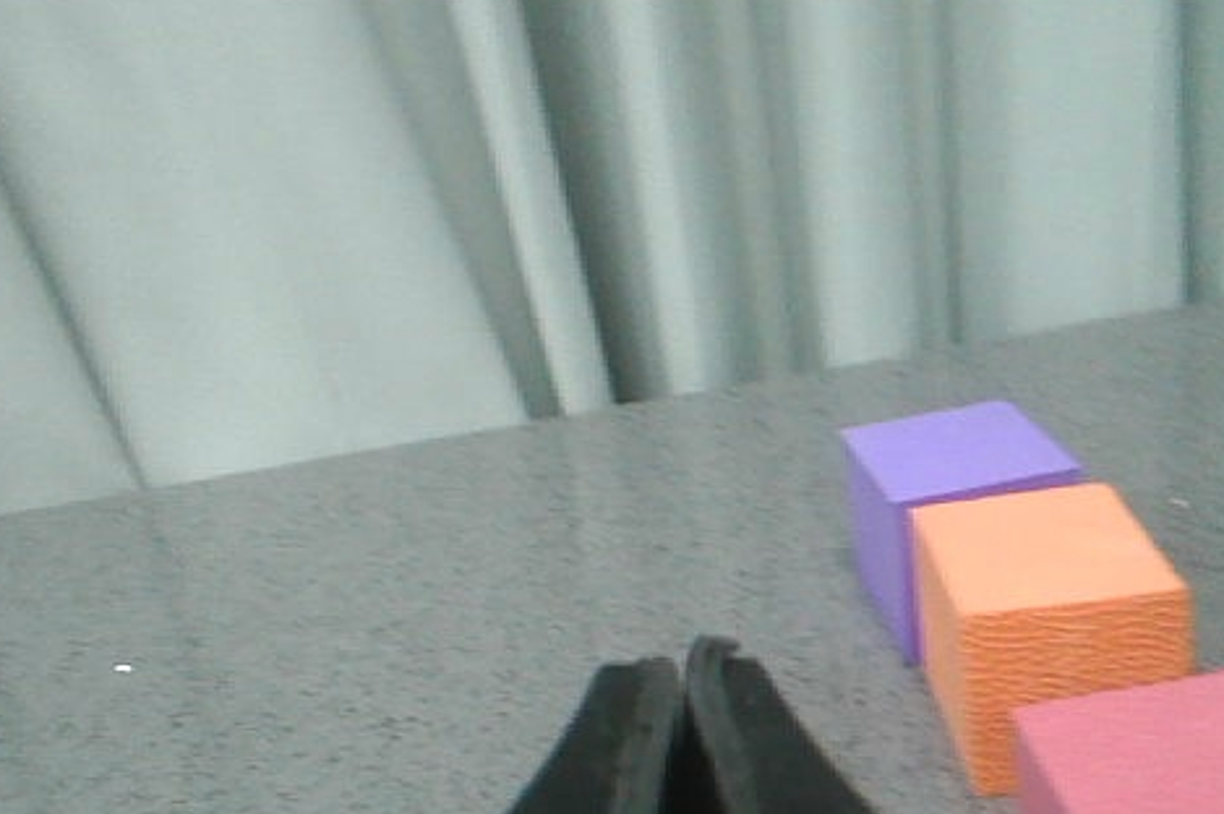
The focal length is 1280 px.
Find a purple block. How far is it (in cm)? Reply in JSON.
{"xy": [972, 452], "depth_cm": 41.9}
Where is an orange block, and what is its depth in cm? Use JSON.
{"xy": [1053, 598], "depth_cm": 33.4}
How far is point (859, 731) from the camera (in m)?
0.391
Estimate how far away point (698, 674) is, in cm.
11.0
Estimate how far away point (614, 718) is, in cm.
9.9
